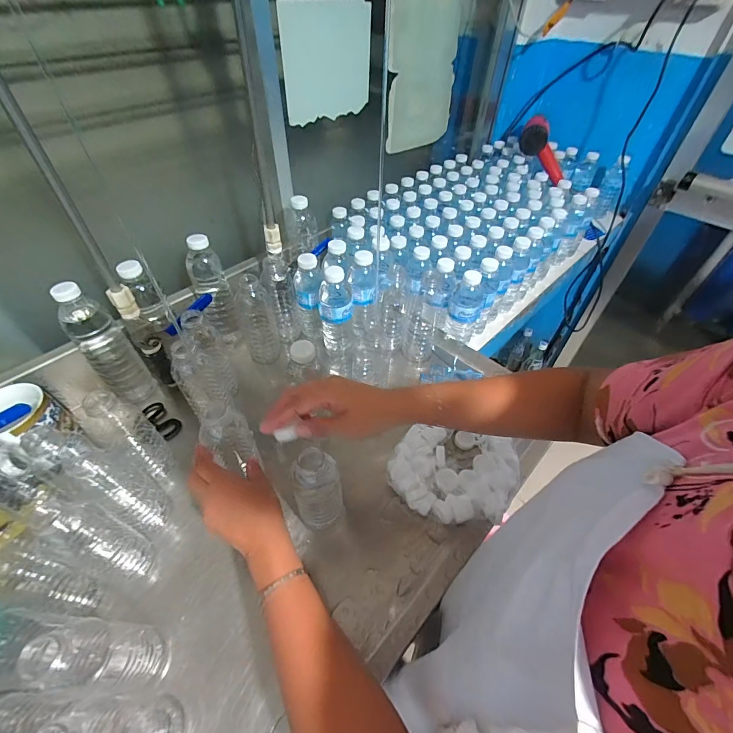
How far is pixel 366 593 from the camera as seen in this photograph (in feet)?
1.47

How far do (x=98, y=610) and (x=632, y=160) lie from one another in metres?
1.55

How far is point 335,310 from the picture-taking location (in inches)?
23.96

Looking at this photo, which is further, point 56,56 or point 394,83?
point 394,83

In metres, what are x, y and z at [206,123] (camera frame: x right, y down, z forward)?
(-0.340, -0.518, 0.774)

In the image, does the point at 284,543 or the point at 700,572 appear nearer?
the point at 700,572

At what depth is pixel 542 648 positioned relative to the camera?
8.06 inches

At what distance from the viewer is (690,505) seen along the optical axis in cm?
20.2

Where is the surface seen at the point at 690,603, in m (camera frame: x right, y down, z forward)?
(0.149, 0.109, 0.167)

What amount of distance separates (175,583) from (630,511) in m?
0.49

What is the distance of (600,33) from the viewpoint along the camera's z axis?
3.188 feet

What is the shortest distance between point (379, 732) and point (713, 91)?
138.8 centimetres

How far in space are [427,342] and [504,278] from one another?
0.20 metres

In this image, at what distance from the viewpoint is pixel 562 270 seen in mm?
979

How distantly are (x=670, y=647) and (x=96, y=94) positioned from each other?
97.8cm

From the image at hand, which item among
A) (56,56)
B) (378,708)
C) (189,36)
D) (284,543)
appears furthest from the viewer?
(189,36)

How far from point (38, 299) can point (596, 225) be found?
137.5 centimetres

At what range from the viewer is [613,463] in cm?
27.5

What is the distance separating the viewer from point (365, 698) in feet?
0.95

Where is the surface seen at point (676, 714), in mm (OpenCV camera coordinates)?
(124, 140, 146)

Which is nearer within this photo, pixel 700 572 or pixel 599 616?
pixel 700 572

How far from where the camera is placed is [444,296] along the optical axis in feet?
2.30

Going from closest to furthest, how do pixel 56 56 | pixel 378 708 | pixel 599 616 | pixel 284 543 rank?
pixel 599 616
pixel 378 708
pixel 284 543
pixel 56 56
